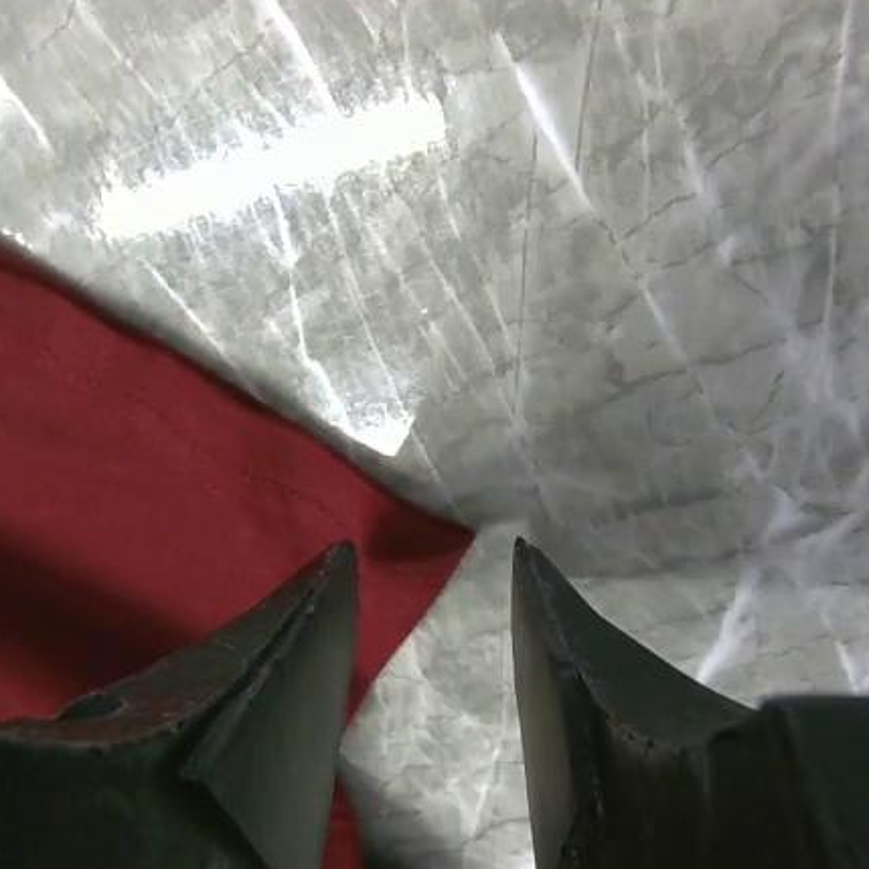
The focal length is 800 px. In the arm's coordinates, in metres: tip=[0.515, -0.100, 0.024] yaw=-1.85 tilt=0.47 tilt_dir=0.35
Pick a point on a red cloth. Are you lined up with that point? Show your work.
Red cloth: pixel (41, 503)
Where the gripper would land: (442, 542)
Error right in the image ≈ -0.097 m
Error up in the image ≈ -0.007 m (measured parallel to the ground, though from here the point appears above the landing spot)
Image right, in the arm's axes = (cos(yaw), sin(yaw)) = (cos(-1.85), sin(-1.85)) = (-0.276, -0.961)
Image up, in the arm's axes = (-sin(yaw), cos(yaw)) = (0.961, -0.276)
Move = error right * image right + error up * image up = -0.097 * (-0.276, -0.961) + (-0.007) * (0.961, -0.276) = (0.020, 0.095) m
Goal = tip + move = (0.515, -0.100) + (0.020, 0.095) = (0.535, -0.005) m
Length of the move = sqrt(0.020^2 + 0.095^2) = 0.097 m
Lined up (within 0.02 m)? 0.097 >= 0.02, so no
